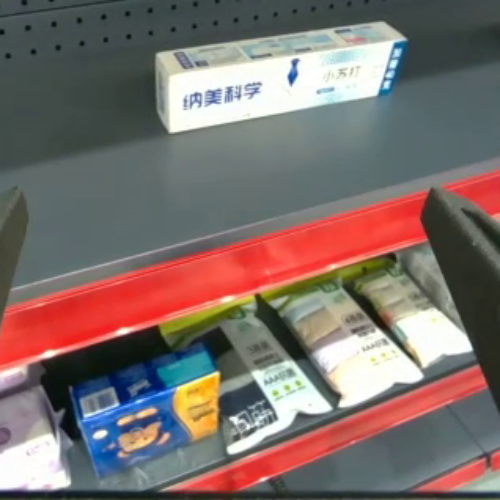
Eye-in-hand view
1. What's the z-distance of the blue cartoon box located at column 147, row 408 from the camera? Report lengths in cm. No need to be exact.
Roughly 57 cm.
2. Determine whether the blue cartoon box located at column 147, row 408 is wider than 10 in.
No.
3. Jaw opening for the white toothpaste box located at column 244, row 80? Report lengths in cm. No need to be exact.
My estimate is 6 cm.
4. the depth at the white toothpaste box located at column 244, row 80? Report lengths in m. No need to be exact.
It's roughly 0.43 m from the lens.
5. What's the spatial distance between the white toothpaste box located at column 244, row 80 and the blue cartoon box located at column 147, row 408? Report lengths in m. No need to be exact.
The distance is about 0.36 m.
